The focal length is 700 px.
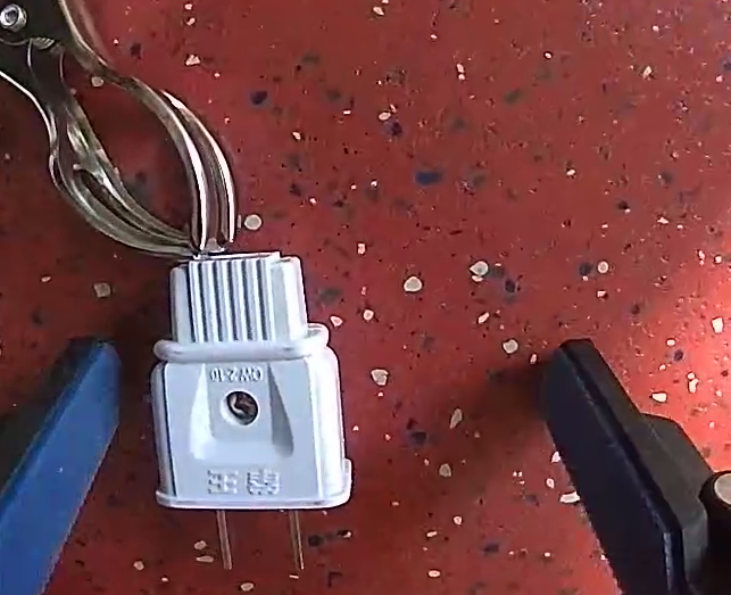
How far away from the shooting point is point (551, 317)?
129mm

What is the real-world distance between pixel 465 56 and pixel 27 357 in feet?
0.334

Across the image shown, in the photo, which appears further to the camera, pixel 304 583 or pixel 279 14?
pixel 304 583

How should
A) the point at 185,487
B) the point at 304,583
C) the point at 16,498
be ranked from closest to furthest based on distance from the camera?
the point at 16,498
the point at 185,487
the point at 304,583

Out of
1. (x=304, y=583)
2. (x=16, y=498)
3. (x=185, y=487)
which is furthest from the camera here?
(x=304, y=583)

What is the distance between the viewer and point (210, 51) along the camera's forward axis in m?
0.117

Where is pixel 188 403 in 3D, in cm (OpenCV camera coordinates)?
(-2.9, 1.8, 11.2)

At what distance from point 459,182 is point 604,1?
4.4 cm

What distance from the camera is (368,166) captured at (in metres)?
0.122

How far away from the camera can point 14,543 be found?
7.6 centimetres

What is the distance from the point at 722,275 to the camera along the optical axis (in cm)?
12.8

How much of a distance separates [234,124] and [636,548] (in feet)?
0.309

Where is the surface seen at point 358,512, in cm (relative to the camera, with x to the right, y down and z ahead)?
(-0.1, 4.3, 13.6)

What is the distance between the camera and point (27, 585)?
0.258 ft

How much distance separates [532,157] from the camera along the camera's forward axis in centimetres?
12.2

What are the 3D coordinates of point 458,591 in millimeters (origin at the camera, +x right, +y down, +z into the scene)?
(20, 64, 141)

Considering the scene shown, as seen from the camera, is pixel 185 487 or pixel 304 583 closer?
pixel 185 487

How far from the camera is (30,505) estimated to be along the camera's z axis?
0.274ft

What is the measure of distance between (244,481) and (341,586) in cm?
4.3

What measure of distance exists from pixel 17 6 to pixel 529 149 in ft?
0.319

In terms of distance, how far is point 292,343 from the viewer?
11.2 centimetres

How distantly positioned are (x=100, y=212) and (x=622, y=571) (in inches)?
4.02
